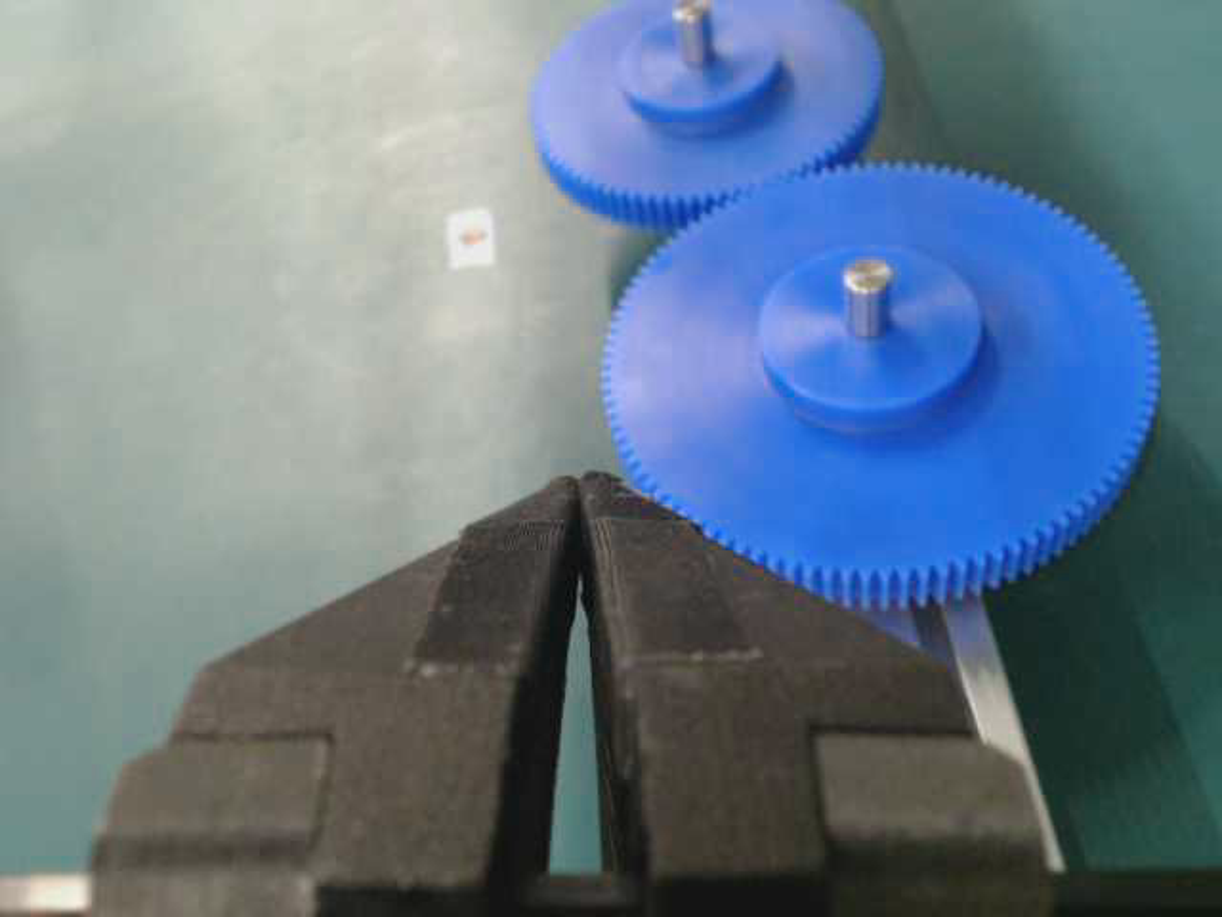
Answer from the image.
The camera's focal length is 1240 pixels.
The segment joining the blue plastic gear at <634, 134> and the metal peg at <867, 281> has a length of 12.5 cm.
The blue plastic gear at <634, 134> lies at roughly 40.8 cm from the camera.
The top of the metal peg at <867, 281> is 7.9 cm above the work surface.
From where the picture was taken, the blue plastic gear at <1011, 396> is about 32.4 cm away.
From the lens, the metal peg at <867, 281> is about 31.7 cm away.
